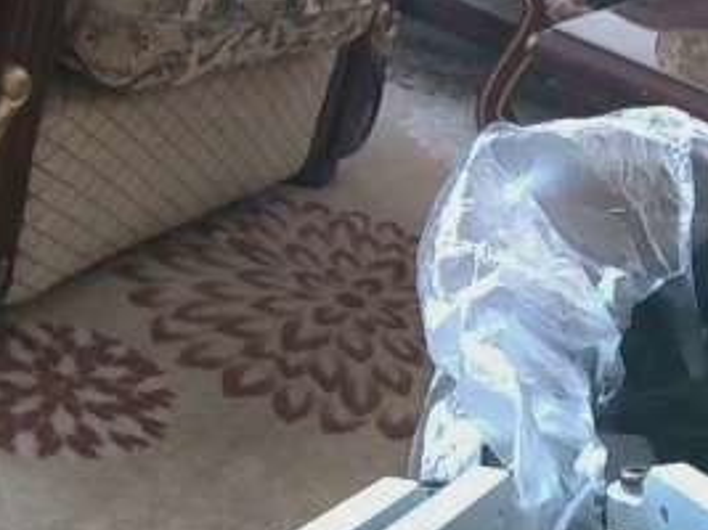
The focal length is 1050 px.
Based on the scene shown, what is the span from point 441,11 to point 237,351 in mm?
1873

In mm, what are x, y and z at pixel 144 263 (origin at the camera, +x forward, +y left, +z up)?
(1280, 242, 3)

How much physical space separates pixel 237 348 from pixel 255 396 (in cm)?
8.3

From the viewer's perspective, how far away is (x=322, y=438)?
3.537 feet

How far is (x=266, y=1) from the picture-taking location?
106.8 centimetres

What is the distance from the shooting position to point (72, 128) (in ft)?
3.27

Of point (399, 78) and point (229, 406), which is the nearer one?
point (229, 406)

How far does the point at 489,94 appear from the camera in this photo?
2078mm

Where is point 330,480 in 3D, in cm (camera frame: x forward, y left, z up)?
(102.0, 2.0, -20.6)

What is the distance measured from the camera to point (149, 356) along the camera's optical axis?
112.2 cm

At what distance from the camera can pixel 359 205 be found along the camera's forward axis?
1.62 meters

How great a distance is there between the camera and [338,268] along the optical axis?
1411mm

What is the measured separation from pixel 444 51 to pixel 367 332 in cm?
149.9

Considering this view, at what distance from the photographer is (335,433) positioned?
1.09 meters

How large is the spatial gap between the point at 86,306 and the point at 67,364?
0.11 m

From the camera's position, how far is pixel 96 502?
919mm

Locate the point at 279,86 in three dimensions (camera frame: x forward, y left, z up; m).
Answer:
(1.343, 0.091, 0.227)

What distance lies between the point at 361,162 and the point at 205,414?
2.634 feet

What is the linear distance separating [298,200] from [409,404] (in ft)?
1.61
